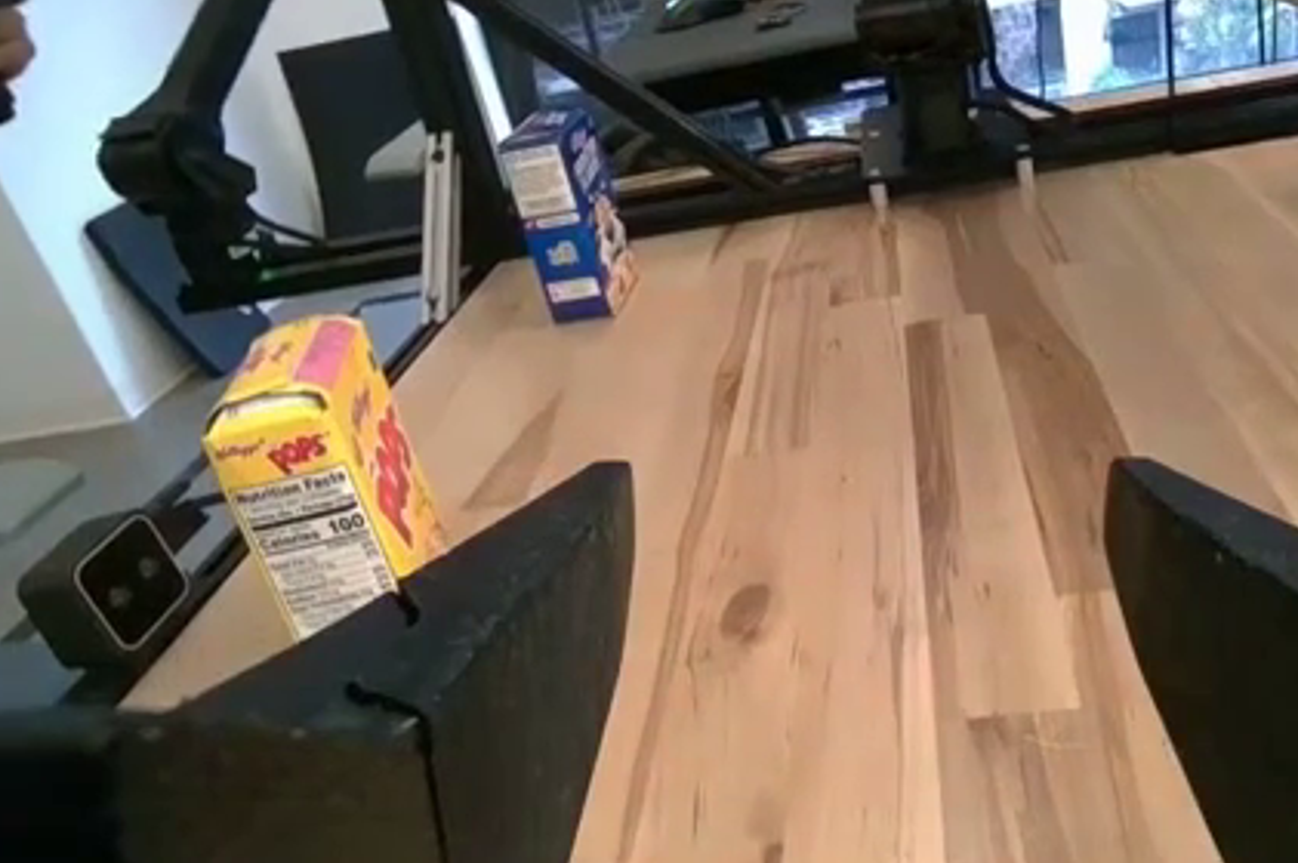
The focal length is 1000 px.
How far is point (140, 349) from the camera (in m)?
2.84
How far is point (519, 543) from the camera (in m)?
0.08
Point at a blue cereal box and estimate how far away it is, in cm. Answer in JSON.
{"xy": [553, 152], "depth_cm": 59.7}
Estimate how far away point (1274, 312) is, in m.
0.49
